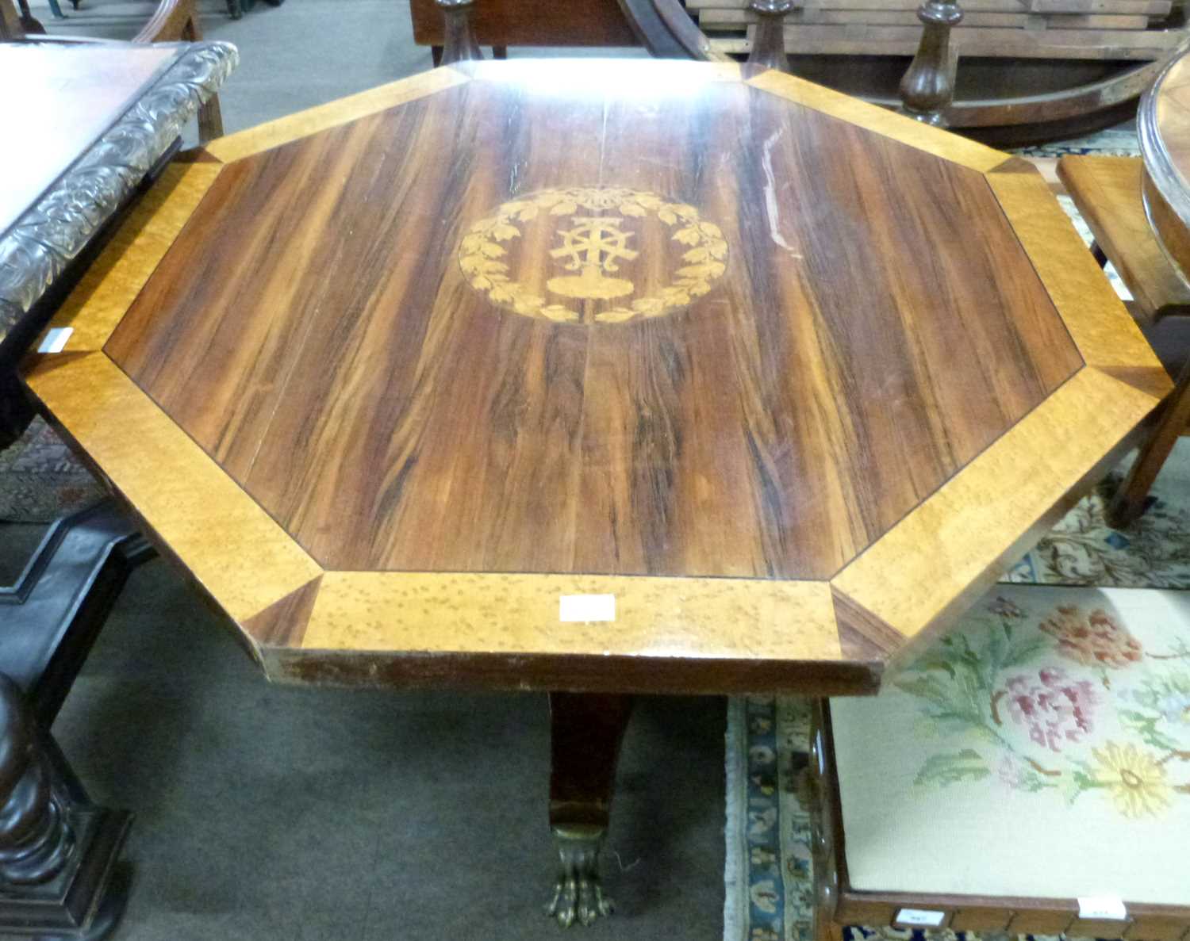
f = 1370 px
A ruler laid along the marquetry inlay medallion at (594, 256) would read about 0.27 m.
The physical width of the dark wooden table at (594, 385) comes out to 1.03 m.
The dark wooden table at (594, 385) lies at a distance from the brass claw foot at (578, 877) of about 0.57 m.
